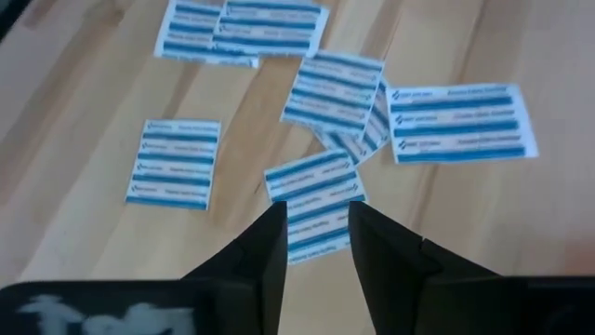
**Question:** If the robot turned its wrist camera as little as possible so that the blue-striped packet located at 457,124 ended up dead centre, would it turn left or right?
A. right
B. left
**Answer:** A

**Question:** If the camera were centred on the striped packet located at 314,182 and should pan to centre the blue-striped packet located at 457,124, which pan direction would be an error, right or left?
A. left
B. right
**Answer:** A

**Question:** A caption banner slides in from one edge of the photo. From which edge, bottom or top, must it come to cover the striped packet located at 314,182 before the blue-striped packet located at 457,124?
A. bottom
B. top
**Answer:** A

